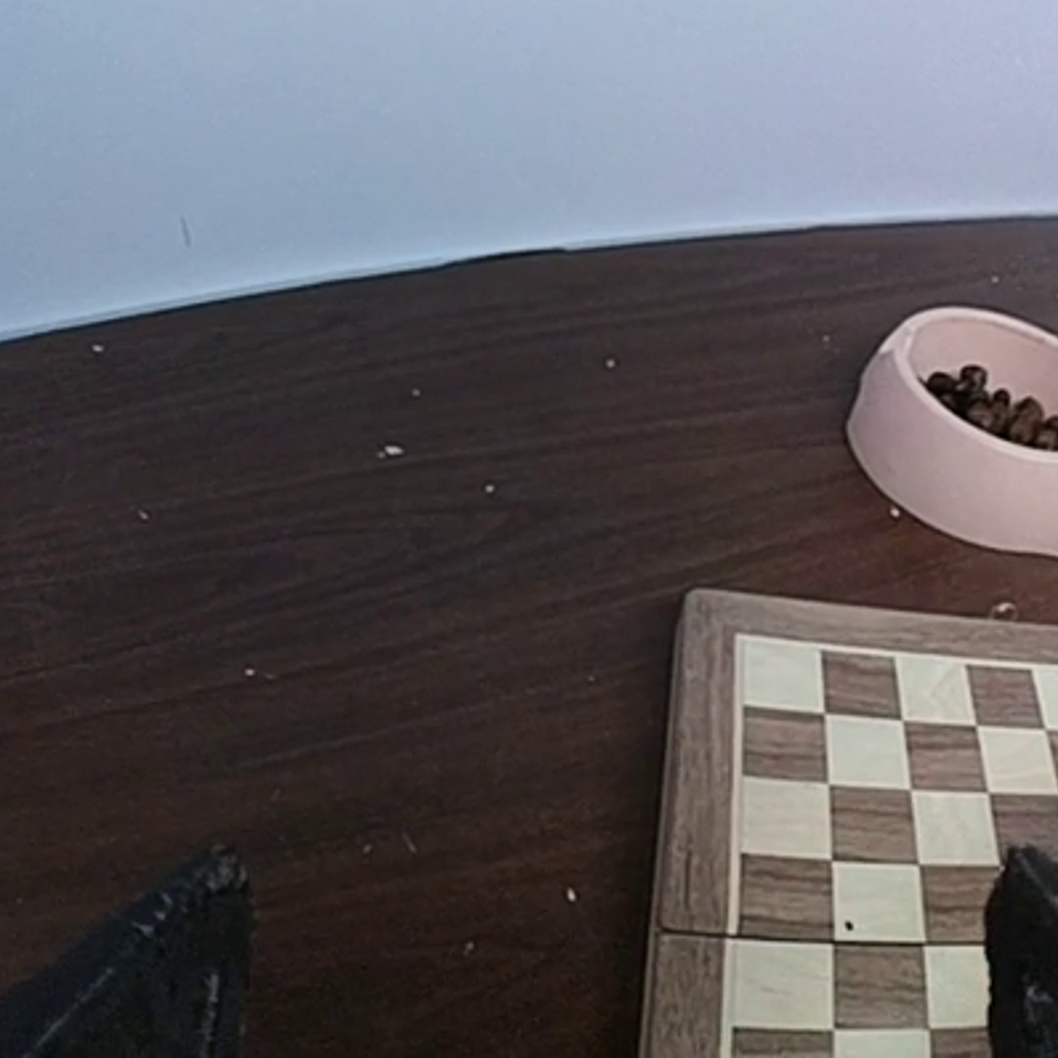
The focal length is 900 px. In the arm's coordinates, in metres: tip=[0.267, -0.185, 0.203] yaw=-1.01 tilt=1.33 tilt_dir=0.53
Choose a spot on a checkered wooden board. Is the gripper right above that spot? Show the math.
Checkered wooden board: pixel (865, 753)
Going straight down, the gripper lands: below the picture
Offset right in the picture ≈ 0.104 m
Offset up in the picture ≈ 0.127 m
Picture right, in the arm's axes = (cos(yaw), sin(yaw)) = (cos(-1.01), sin(-1.01)) = (0.532, -0.847)
Picture up, in the arm's axes = (-sin(yaw), cos(yaw)) = (0.847, 0.532)
Move = offset right · picture right + offset up · picture up = 0.104 · (0.532, -0.847) + 0.127 · (0.847, 0.532) = (0.163, -0.021) m
Target = tip + move = (0.267, -0.185) + (0.163, -0.021) = (0.430, -0.206) m
Length of the move = √(0.163² + (-0.021)²) = 0.164 m
Lined up (within 0.02 m)? 0.164 ≥ 0.02, so no
